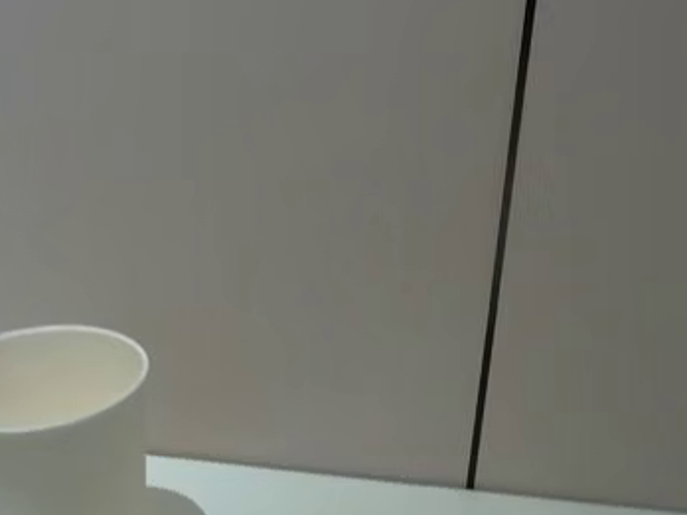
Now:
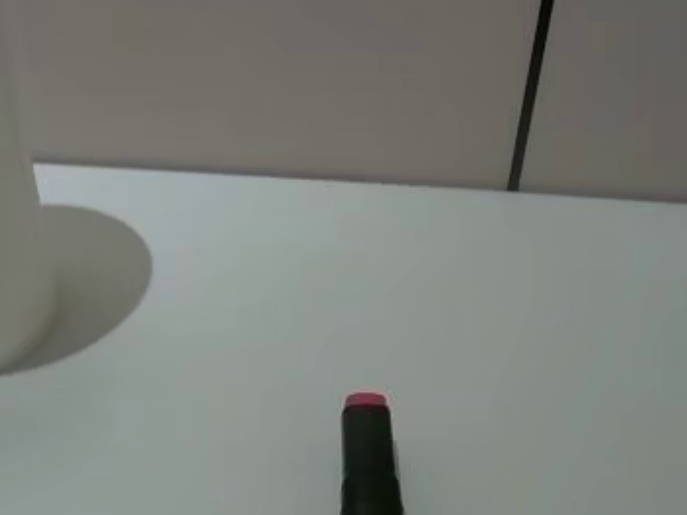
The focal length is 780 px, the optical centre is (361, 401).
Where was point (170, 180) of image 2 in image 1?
[228, 472]
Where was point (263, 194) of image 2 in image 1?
[291, 485]
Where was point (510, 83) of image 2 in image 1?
[459, 423]
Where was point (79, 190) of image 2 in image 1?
[166, 476]
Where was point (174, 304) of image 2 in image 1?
out of view
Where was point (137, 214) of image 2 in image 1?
[204, 496]
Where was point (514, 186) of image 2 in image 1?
[467, 486]
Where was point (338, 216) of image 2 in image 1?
[342, 504]
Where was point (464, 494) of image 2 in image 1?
out of view
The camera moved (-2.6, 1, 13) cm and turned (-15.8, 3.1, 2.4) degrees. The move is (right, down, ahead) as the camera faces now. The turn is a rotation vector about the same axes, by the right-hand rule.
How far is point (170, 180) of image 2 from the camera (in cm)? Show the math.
Match in image 1: (228, 472)
Lens distortion: small
With the camera's turn undone = (228, 472) rotated by (15.8, -3.1, -2.4) degrees = (181, 261)
Disparity in y = 261 - 180 = 81 px
Pixels from centre = 261 - 401 = -140 px
Depth = (focal length · move down - pixels from centre · move ahead) / disparity = (780 · 1 - (-140) · 13) / 81 = (780 - (-1820)) / 81 = 2600 / 81 = 32.1 cm
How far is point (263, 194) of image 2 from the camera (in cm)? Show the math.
Match in image 1: (291, 485)
Lens distortion: small
With the camera's turn undone = (291, 485) rotated by (15.8, -3.1, -2.4) degrees = (246, 272)
Disparity in y = 272 - 194 = 78 px
Pixels from centre = 272 - 401 = -129 px
Depth = (focal length · move down - pixels from centre · move ahead) / disparity = (780 · 1 - (-129) · 13) / 78 = (780 - (-1677)) / 78 = 2457 / 78 = 31.5 cm
